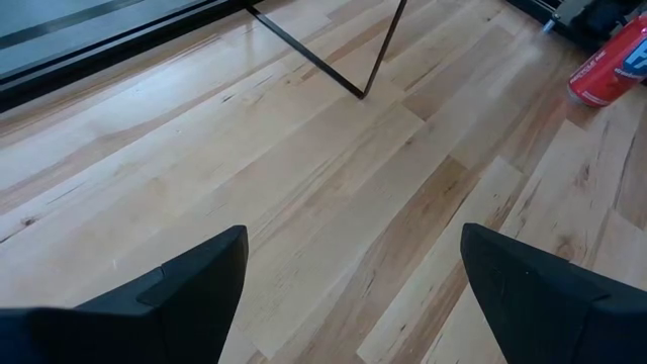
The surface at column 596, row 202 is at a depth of 37.6 centimeters.
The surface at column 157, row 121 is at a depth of 31.7 centimeters.
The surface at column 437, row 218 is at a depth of 32.4 centimeters.
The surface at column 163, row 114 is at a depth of 32.2 centimeters.
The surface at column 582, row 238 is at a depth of 34.7 centimeters.
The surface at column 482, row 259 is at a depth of 9.3 centimeters.
